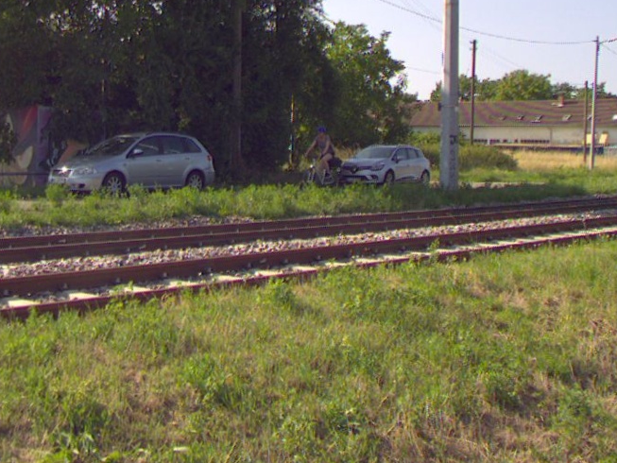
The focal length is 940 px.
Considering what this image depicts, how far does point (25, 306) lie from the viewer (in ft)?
23.9

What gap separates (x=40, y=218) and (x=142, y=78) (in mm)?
13599

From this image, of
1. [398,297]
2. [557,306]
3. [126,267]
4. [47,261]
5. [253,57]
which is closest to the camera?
[398,297]

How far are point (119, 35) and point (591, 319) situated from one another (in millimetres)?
21446

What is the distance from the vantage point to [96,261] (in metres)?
9.42

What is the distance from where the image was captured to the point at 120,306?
6.74m

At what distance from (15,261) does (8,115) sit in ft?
62.9

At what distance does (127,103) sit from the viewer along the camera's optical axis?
29.4 m

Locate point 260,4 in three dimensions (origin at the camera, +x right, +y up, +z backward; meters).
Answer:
(-1.55, 7.01, -30.16)

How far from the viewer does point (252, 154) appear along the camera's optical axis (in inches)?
1202

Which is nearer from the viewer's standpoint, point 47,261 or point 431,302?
point 431,302

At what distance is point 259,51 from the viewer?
99.3 feet

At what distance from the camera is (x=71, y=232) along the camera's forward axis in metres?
12.3

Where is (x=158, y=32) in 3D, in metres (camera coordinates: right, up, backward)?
(-4.40, 5.65, -27.34)

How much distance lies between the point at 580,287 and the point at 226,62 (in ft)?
70.4

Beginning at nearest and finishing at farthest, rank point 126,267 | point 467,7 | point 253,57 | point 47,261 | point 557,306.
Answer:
point 557,306
point 126,267
point 47,261
point 467,7
point 253,57

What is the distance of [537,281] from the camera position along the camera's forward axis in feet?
25.9

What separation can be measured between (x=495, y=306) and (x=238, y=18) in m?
22.3

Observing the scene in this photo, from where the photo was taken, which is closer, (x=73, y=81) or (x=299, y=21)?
(x=73, y=81)

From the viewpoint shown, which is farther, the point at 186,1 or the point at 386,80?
the point at 386,80

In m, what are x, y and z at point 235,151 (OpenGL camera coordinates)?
(-2.25, 2.36, -29.06)

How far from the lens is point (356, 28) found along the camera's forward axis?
55.5m

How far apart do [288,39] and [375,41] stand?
84.3 feet
